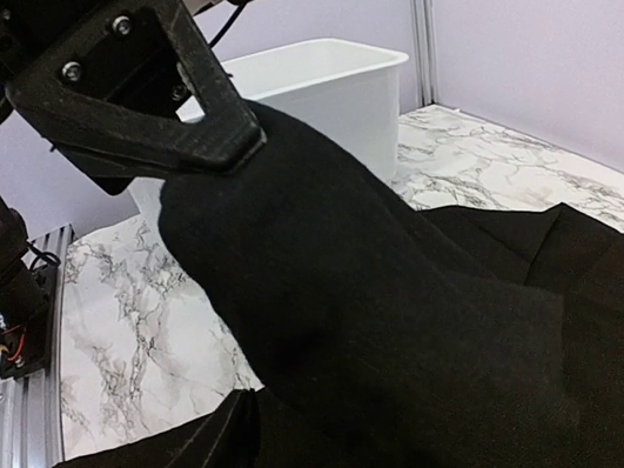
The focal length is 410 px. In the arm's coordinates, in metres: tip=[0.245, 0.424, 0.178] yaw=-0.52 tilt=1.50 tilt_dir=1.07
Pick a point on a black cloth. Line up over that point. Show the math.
Black cloth: pixel (425, 347)
Where the gripper would land: (341, 408)
Offset right in the image: about 0.020 m
Offset up in the image: about -0.008 m, ignoring height (the point only appears above the landing spot because of the viewpoint)
Image right, in the arm's axes = (cos(yaw), sin(yaw)) = (cos(-0.52), sin(-0.52)) = (0.868, -0.497)
Image up, in the arm's axes = (-sin(yaw), cos(yaw)) = (0.497, 0.868)
Move = offset right * image right + offset up * image up = 0.020 * (0.868, -0.497) + (-0.008) * (0.497, 0.868) = (0.013, -0.017) m
Target = tip + move = (0.245, 0.424) + (0.013, -0.017) = (0.258, 0.407) m
Length of the move = sqrt(0.013^2 + (-0.017)^2) = 0.021 m
Lined up before the move (within 0.02 m)? 0.021 >= 0.02, so no
